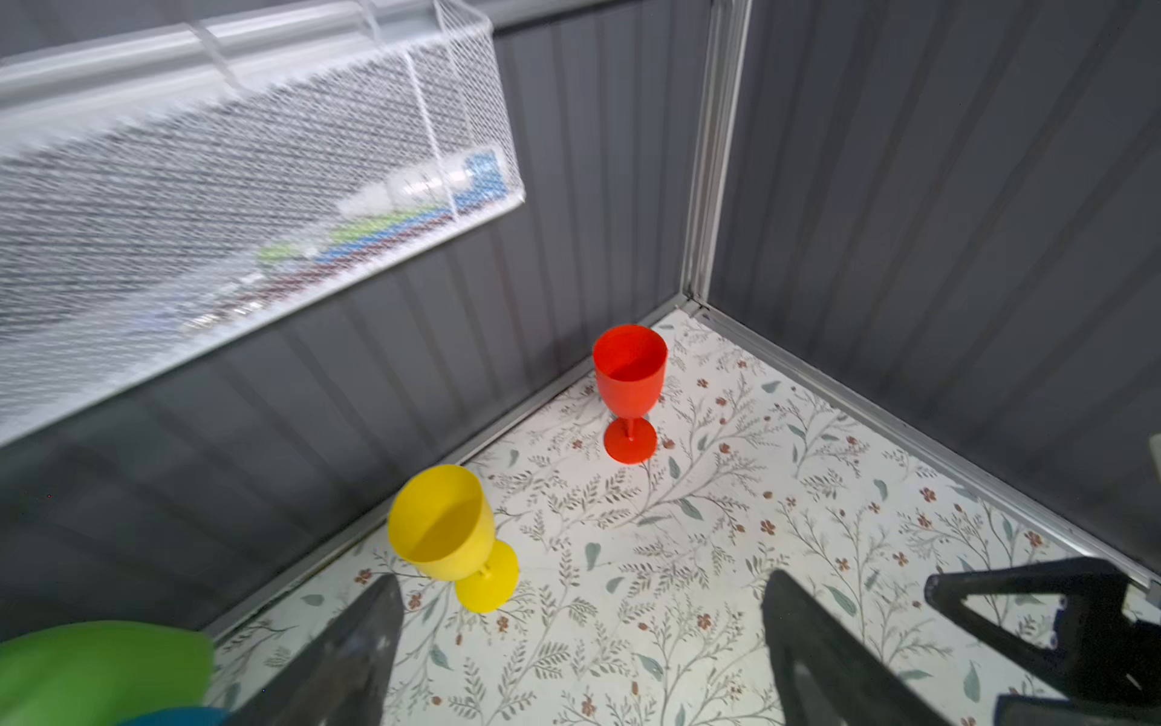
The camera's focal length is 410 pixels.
1. Which way, leftward or rightward in the camera's view, must the yellow plastic goblet at (441, 525) be slid to knock into the red plastic goblet at (630, 351)?
rightward
2. If this image loads line by line from the bottom up, which of the red plastic goblet at (630, 351) or the yellow plastic goblet at (441, 525) appears on screen first?
the yellow plastic goblet
3. If the red plastic goblet at (630, 351) were exchanged with the yellow plastic goblet at (441, 525), would the red plastic goblet at (630, 351) have to travel rightward in the camera's view?
no
4. If the photo were read like a map with north at the top, which of the red plastic goblet at (630, 351) or the yellow plastic goblet at (441, 525) would be further north?
the red plastic goblet
